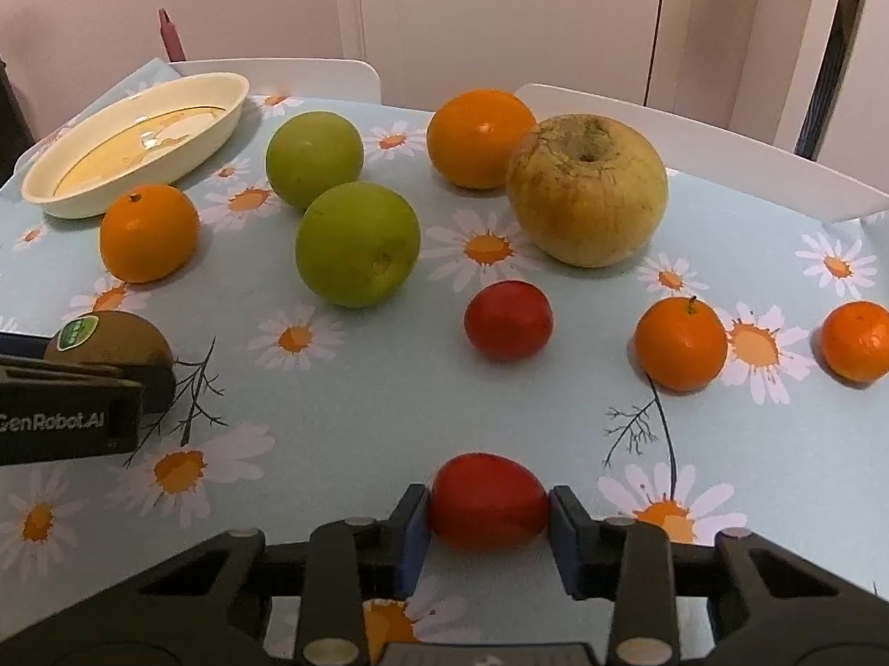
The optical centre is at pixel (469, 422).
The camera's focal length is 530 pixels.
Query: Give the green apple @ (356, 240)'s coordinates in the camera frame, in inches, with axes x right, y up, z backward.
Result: (-1.9, 2.0, -7.7)
